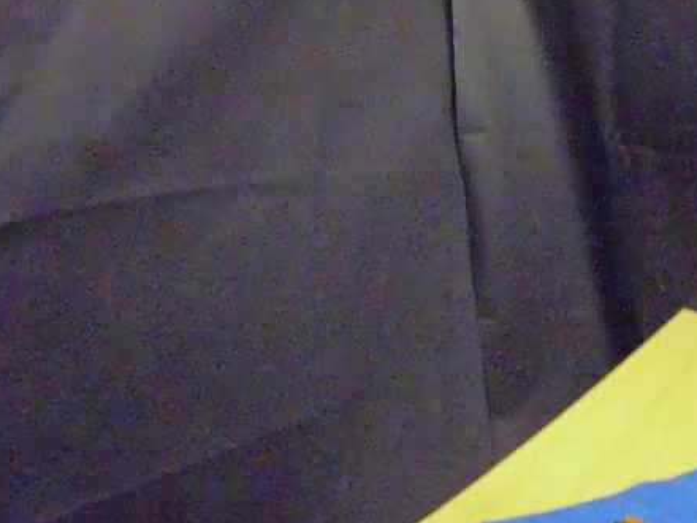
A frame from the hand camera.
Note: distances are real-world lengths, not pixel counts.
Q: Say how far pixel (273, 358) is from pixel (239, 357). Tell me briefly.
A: Best guess: 4.9 cm.
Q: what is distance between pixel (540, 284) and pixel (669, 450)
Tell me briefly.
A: Looks like 52.4 cm.
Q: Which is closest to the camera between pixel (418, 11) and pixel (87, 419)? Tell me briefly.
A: Pixel (87, 419), by the look of it.
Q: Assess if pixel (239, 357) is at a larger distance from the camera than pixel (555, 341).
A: no
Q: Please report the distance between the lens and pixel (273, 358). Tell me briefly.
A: Estimated at 66.5 cm.
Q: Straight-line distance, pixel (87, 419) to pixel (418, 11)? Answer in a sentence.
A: I'd say 79.9 cm.
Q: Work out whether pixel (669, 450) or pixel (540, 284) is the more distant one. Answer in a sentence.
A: Pixel (540, 284) is further away.
